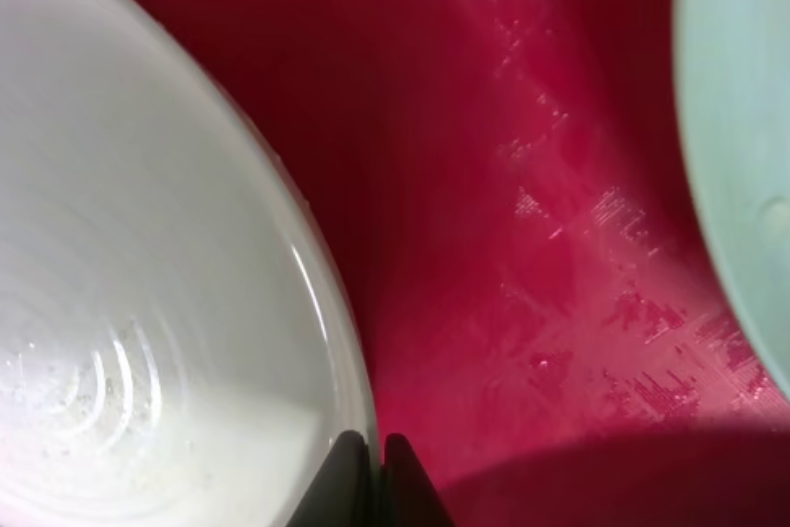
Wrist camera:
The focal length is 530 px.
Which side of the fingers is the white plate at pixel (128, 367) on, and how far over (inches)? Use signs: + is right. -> -2.2
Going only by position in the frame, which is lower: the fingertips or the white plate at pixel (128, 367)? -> the fingertips
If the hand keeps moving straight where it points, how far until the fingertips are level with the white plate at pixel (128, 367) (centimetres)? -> 2.9
